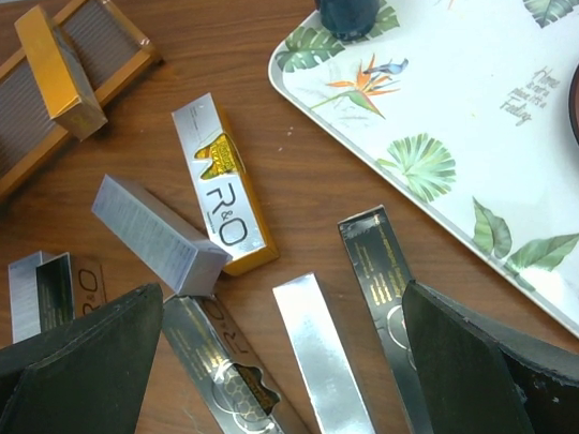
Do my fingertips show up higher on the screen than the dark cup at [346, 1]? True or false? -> False.
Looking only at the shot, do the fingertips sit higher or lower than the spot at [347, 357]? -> The fingertips are higher in the shot.
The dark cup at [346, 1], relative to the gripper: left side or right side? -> Right for the dark cup at [346, 1].
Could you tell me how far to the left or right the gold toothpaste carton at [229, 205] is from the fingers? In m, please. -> Something like 0.050 m left.
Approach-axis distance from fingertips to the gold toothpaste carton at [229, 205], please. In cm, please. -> Looks like 19.5 cm.
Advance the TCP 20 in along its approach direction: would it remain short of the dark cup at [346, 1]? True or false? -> false
